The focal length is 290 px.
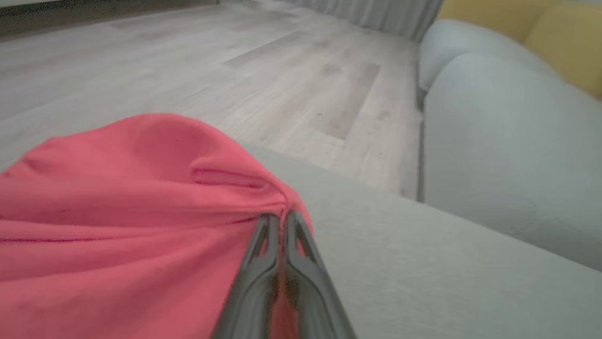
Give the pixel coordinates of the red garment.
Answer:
[97,237]

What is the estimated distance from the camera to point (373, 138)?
4.022ft

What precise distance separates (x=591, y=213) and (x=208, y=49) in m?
1.687

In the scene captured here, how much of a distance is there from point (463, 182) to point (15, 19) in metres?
2.134

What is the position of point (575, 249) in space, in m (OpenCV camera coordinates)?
(0.379, 0.110, 0.402)

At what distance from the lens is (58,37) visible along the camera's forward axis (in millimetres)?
1342

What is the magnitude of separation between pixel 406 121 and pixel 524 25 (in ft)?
4.894

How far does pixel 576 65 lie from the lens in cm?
145.4

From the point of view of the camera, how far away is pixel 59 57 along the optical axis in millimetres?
1180

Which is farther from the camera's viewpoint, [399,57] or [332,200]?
[399,57]

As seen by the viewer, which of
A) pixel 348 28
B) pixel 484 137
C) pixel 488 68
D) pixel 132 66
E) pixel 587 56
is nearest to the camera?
pixel 484 137

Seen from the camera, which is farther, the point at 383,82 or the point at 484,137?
the point at 383,82

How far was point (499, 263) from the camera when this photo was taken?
24.5cm

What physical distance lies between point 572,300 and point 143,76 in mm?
1407

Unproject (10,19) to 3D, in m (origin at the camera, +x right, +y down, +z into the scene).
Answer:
(-1.488, -0.780, 1.389)

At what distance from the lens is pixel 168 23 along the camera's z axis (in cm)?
185.0

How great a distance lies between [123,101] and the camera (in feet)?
3.362

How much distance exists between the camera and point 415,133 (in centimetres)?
134.7
